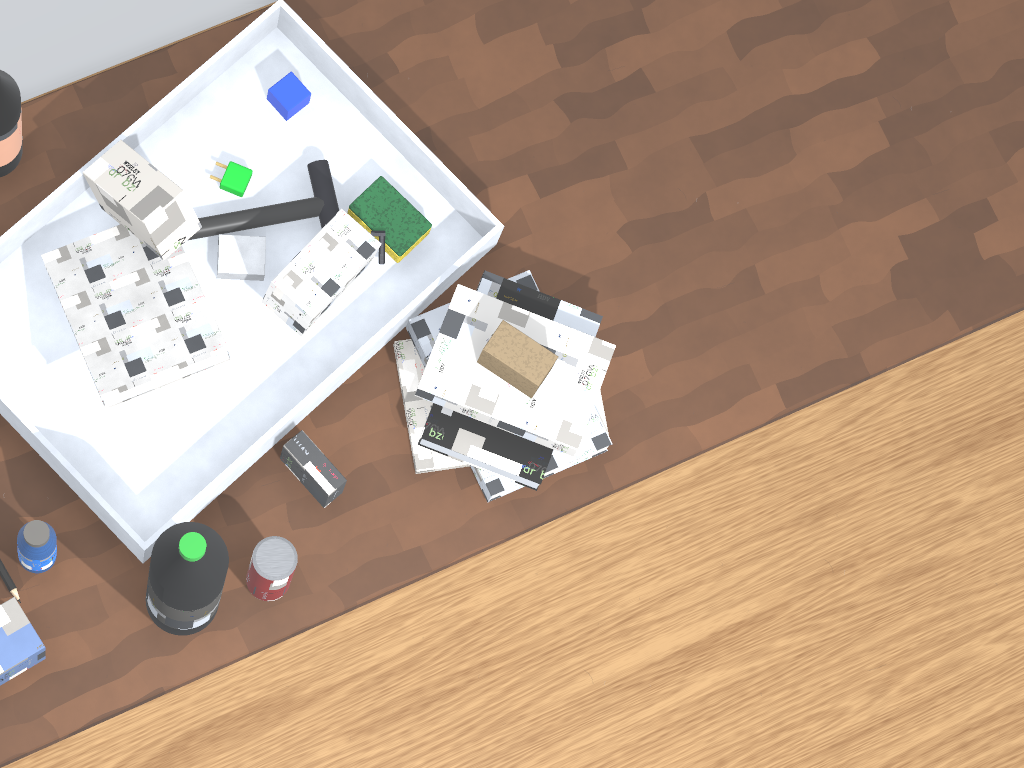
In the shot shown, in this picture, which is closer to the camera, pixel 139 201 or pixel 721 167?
pixel 139 201

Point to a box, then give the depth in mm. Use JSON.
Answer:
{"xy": [517, 359], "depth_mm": 3770}

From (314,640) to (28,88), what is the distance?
915mm

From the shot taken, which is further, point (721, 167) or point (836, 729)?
point (836, 729)

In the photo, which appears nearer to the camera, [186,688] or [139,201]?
[139,201]

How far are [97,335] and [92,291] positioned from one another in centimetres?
6.6

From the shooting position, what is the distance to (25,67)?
458.8 centimetres

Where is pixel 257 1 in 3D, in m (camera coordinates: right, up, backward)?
(-0.382, 0.574, -4.777)

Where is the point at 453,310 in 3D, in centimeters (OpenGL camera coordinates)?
(-7.1, 8.9, -383.8)

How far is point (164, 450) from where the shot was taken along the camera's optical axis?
386.3 cm

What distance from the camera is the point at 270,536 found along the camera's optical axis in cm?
372.4

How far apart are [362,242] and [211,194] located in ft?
0.735

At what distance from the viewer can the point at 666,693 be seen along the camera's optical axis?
15.157 ft

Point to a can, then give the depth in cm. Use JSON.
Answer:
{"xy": [271, 568], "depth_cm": 371.0}

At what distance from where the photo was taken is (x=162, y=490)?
3850 mm

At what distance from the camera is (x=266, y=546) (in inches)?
146.29

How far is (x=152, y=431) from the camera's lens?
386.7 cm

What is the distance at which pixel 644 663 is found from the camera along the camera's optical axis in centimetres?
462.7

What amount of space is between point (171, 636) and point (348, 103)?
2.345 ft
